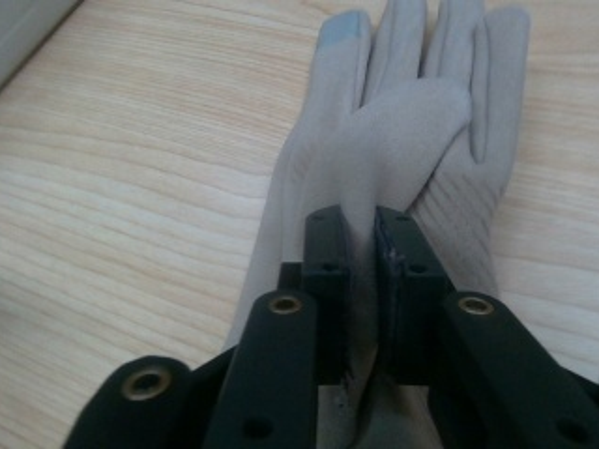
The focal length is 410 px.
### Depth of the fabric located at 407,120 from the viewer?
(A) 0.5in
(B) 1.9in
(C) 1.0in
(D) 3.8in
D

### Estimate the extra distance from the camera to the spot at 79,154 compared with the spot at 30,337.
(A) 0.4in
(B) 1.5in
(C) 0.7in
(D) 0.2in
B

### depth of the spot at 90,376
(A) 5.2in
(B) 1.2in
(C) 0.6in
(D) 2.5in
A

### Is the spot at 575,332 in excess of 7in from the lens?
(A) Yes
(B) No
B

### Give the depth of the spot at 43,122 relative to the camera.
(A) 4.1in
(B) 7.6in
B

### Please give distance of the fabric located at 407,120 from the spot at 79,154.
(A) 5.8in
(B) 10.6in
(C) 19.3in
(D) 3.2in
A

